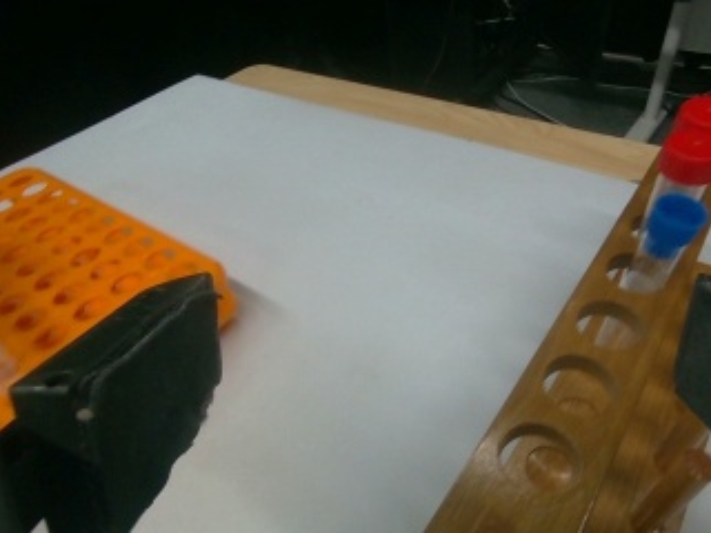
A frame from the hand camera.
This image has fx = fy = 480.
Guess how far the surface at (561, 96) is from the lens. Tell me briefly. The camera is separated from the surface at (561, 96) by 178.0 cm.
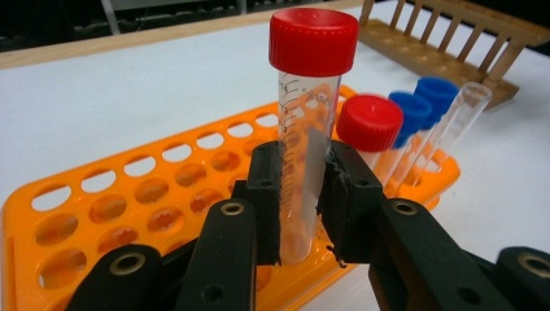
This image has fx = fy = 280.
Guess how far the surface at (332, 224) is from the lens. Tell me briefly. The camera is separated from the surface at (332, 224) by 8.7 cm.
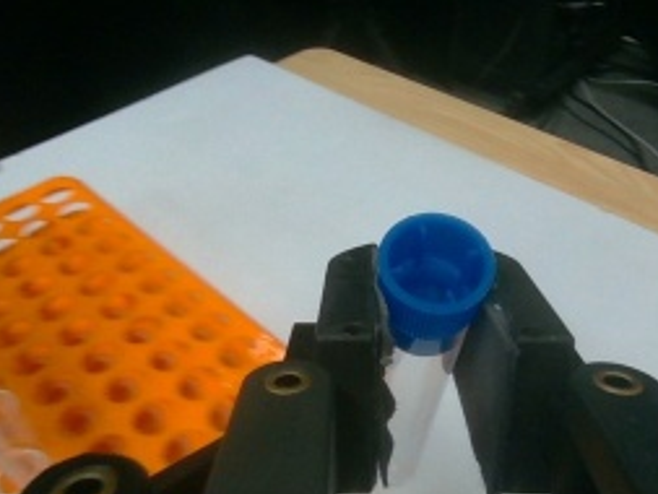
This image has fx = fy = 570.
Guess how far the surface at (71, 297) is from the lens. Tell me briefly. The camera is separated from the surface at (71, 297) by 29.2 cm.
